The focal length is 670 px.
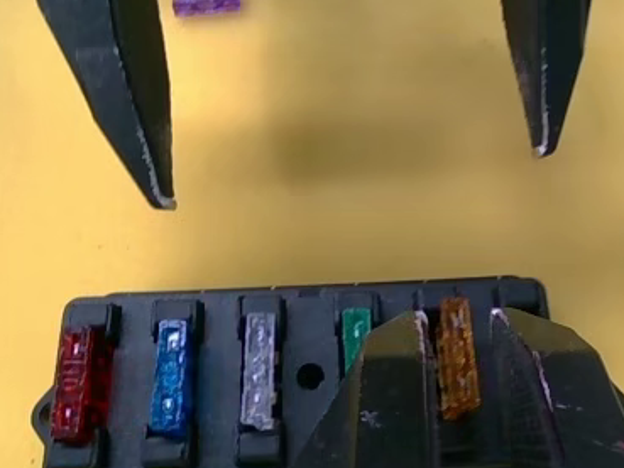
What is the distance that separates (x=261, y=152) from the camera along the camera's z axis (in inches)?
6.59

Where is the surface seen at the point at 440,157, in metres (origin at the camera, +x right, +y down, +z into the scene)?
(0.032, -0.019, 0.164)

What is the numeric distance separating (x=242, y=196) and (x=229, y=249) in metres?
0.014

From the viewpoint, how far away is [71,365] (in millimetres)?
114

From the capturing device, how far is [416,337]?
0.086 metres

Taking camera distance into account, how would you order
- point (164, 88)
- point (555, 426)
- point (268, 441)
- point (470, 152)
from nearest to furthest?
point (555, 426), point (268, 441), point (164, 88), point (470, 152)

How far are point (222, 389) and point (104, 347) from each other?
2.2cm

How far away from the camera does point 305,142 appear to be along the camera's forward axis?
6.62 inches

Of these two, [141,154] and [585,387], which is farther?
[141,154]

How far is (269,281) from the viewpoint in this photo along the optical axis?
152 mm

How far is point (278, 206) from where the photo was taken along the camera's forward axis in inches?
6.32

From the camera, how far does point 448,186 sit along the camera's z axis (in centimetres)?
16.0

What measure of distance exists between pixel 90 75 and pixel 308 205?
5.9 centimetres

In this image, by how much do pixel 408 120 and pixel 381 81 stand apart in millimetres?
14

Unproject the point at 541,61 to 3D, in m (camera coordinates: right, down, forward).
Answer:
(0.042, -0.031, 0.118)

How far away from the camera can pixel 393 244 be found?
0.154 metres

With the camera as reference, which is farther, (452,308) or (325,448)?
(452,308)

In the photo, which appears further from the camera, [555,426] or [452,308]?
[452,308]

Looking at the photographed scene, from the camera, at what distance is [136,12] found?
12.5 centimetres

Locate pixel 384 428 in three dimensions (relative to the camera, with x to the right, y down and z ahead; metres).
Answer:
(0.007, 0.020, 0.067)

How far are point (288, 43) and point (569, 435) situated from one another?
14.2 cm

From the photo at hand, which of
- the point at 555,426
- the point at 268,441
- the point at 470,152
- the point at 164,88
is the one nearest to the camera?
the point at 555,426

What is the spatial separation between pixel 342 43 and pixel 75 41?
0.082 metres
